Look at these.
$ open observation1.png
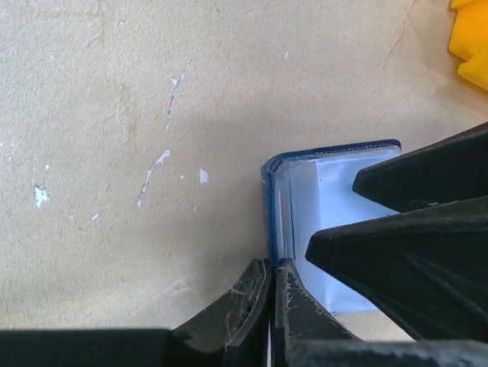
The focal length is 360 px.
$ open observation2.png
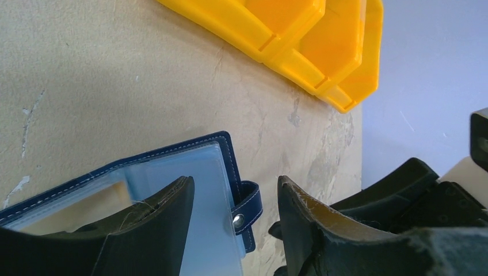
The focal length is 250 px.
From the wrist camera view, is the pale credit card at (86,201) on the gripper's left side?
Yes
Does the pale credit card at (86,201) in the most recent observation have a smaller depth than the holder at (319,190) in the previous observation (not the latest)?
Yes
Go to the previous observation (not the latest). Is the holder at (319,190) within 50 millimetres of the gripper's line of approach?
Yes
